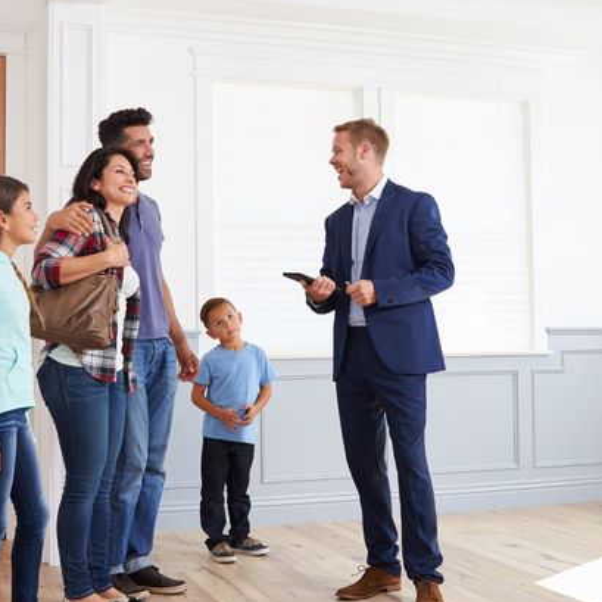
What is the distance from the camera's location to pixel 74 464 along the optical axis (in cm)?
269

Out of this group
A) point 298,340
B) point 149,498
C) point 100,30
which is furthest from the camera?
point 298,340

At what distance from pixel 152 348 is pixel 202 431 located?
4.25ft

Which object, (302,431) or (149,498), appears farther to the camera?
(302,431)

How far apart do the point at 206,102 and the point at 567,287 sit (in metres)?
2.26

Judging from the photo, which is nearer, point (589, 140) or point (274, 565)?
point (274, 565)

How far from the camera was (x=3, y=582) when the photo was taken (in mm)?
3425

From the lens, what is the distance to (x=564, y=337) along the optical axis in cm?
531

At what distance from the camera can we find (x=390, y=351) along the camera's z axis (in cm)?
302

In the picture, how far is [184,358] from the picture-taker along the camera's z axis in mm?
3345

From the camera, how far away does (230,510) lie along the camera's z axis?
3972 mm

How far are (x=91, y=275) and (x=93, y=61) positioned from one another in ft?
5.47

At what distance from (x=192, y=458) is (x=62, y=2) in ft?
7.00

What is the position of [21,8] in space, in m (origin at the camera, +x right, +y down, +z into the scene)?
(-1.28, -1.34, 4.29)

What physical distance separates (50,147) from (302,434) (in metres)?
1.85

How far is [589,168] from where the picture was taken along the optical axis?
17.8 ft

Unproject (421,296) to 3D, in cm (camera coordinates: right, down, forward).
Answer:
(38, -1, 301)

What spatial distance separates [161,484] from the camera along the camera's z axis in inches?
126

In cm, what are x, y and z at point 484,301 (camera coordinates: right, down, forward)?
(99, 0, 521)

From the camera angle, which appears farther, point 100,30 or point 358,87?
point 358,87

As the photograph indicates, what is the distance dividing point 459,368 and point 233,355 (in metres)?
1.51

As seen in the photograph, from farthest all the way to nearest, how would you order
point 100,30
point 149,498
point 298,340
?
point 298,340 > point 100,30 > point 149,498

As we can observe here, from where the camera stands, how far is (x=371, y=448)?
321 centimetres
